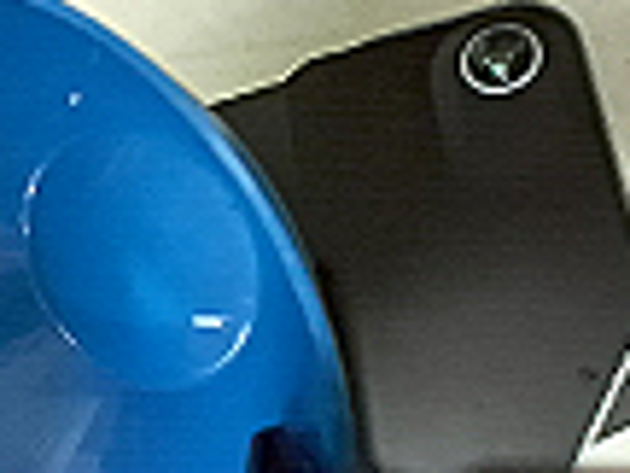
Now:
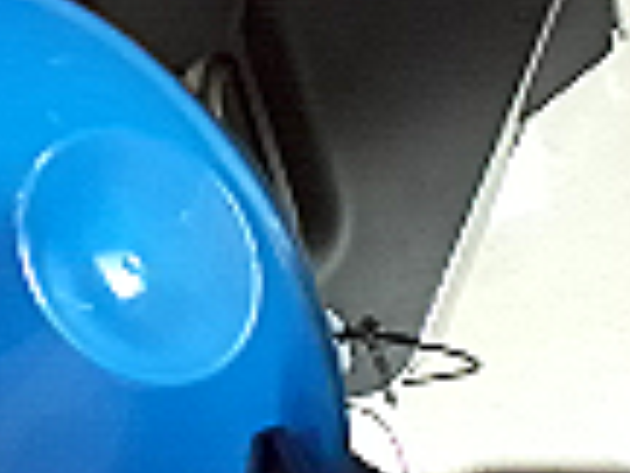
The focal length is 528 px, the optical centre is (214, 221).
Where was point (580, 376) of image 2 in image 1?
out of view
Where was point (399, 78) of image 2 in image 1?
[455, 395]
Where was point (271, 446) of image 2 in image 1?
on the gripper
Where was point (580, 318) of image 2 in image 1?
out of view
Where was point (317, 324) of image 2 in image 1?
on the gripper
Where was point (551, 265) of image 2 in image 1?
out of view
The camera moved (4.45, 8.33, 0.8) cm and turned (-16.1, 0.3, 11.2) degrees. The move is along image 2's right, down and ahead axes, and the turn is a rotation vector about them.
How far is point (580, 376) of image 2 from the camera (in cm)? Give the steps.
Same point in image 1: out of view, so can't triangulate
Depth by eye ≈ 64.0 cm
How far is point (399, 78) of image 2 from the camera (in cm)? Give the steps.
Same point in image 1: (455, 395)
Lens distortion: small
Without the rotation = (455, 395) rotated by (16.1, -0.3, -11.2) degrees = (456, 194)
Disparity in y = 194 - 78 = 116 px
Pixels from centre = 194 - 221 = -27 px
Depth = (focal length * move down - pixels from centre * move ahead) / disparity = (528 * 8.33 - (-27) * 0.8) / 116 = (4398.24 - (-21.6)) / 116 = 4419.84 / 116 = 38.1 cm
